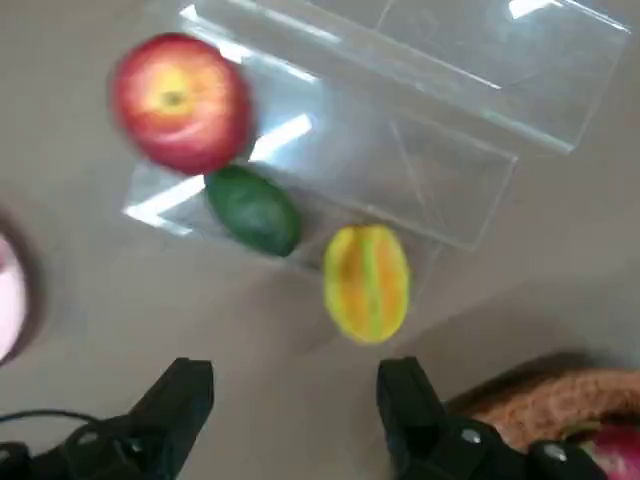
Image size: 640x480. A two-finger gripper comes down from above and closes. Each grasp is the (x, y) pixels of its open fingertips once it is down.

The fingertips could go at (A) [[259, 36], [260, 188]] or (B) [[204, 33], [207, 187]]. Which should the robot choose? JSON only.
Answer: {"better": "B", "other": "slips"}

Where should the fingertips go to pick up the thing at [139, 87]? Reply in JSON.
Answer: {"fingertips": [[163, 177], [226, 41]]}

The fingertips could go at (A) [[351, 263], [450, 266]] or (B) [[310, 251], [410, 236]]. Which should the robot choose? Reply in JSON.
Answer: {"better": "B", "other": "finger_hits_object"}

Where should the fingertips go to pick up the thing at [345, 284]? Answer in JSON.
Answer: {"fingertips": [[313, 283], [415, 280]]}

